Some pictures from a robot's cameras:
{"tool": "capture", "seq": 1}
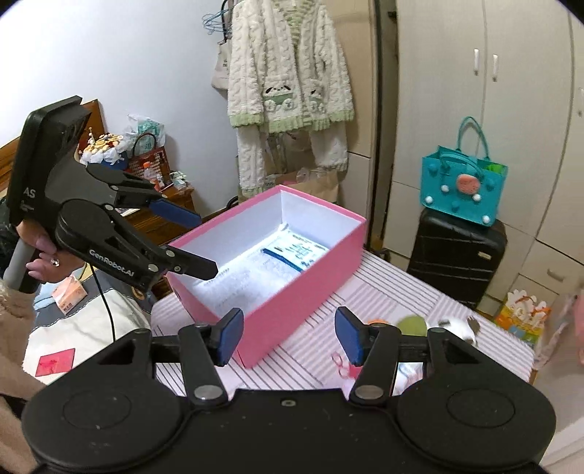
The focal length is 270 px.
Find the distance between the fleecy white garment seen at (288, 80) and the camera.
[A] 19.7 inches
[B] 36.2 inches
B
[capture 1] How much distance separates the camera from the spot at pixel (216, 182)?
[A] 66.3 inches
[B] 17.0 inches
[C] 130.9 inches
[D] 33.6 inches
A
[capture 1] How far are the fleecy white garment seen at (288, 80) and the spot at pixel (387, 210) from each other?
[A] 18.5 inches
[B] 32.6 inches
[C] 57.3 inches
B
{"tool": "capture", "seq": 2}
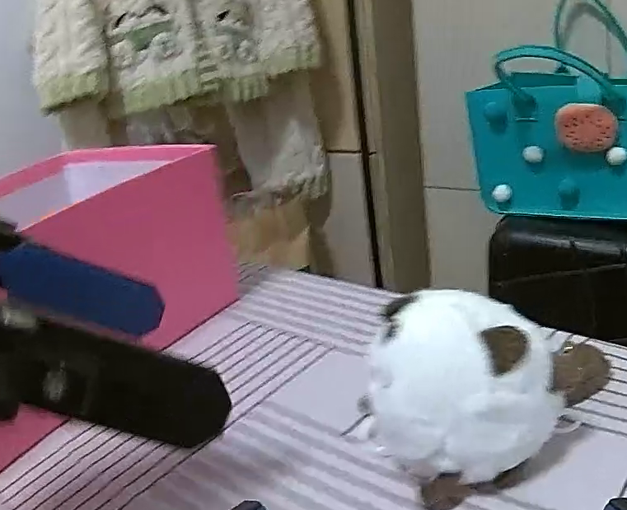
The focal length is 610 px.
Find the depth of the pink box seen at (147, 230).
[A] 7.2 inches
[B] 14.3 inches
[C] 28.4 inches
B
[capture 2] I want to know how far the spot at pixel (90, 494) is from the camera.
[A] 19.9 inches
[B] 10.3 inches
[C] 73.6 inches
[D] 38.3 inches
B
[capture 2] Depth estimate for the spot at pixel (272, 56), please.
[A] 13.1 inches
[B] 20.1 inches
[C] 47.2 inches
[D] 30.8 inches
C
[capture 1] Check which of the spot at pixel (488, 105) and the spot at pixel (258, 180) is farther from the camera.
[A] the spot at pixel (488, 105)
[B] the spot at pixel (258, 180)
B
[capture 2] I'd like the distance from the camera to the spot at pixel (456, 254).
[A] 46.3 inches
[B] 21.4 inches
A
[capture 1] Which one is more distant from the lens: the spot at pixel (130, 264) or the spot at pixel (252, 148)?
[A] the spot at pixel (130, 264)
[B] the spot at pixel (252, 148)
B
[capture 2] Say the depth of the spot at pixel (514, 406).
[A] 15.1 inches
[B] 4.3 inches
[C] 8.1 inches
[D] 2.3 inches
C
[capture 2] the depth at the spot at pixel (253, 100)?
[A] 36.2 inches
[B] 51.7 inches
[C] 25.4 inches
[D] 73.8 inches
B
